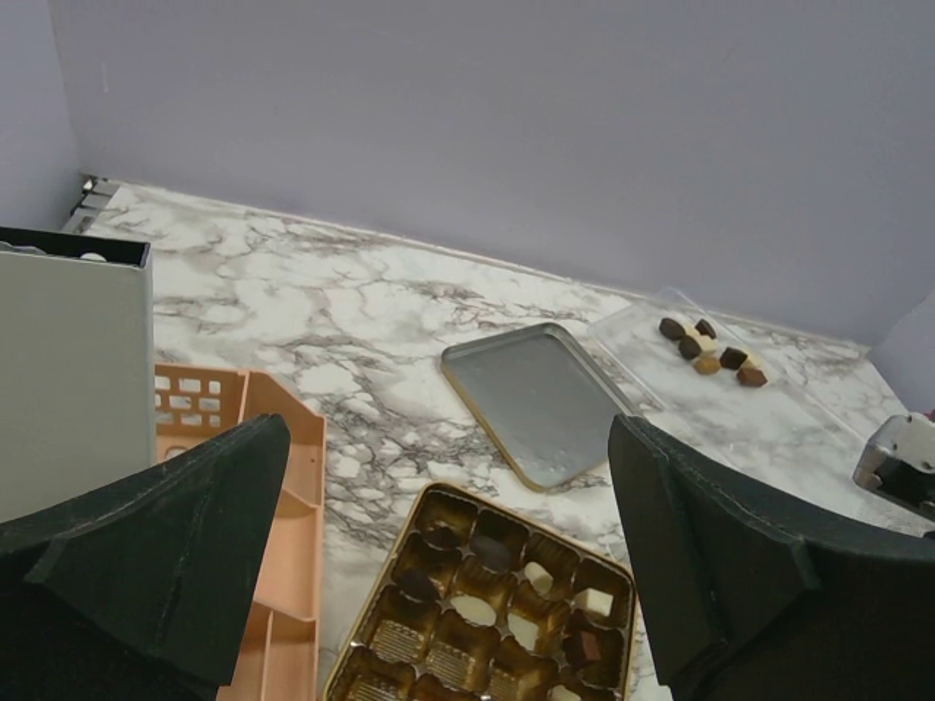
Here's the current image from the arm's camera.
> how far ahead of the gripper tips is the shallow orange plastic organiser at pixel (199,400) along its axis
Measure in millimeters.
About 171 millimeters, forward only.
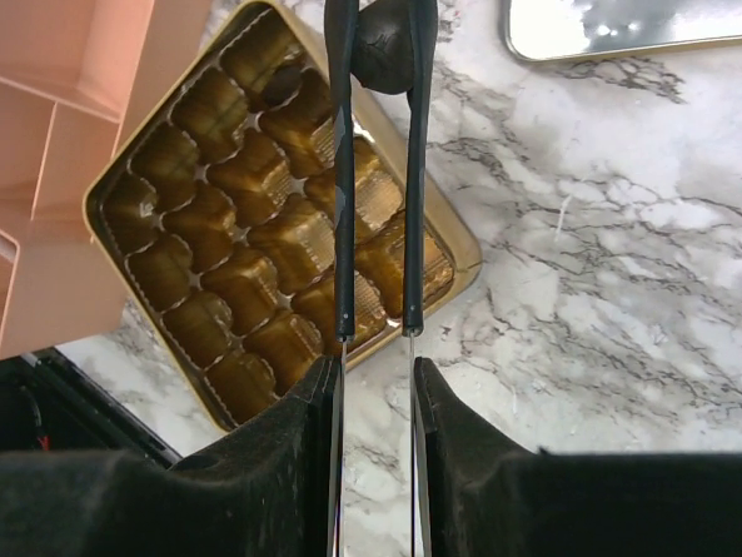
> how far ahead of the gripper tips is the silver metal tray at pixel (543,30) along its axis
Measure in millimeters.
About 187 millimeters, forward only.
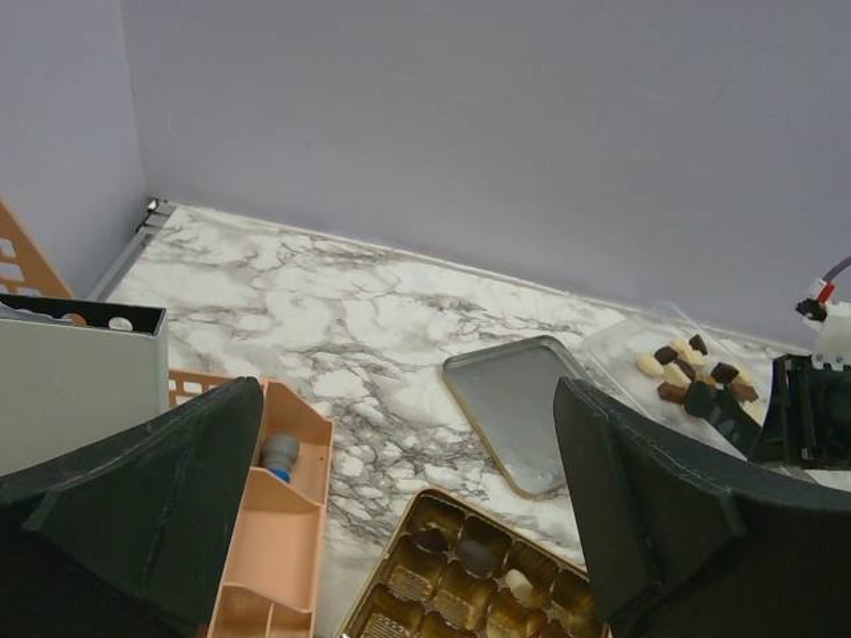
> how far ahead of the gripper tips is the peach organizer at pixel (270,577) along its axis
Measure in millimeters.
About 23 millimeters, forward only.
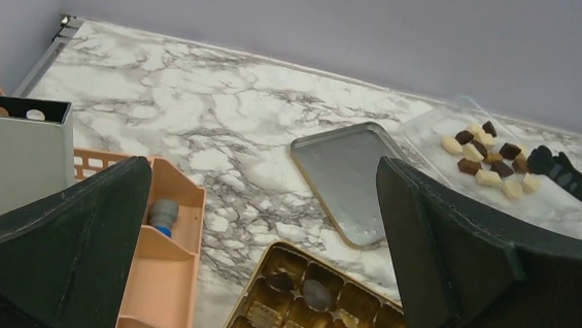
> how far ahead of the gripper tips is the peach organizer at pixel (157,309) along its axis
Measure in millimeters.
About 24 millimeters, forward only.
